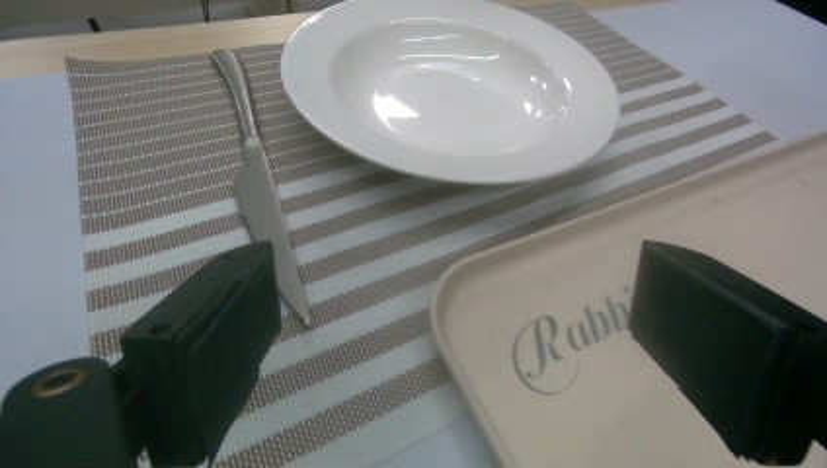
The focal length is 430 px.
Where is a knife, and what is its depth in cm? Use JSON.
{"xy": [262, 192], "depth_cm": 22.3}
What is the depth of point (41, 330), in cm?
17.0
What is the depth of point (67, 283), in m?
0.184
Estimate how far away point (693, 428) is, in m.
0.173
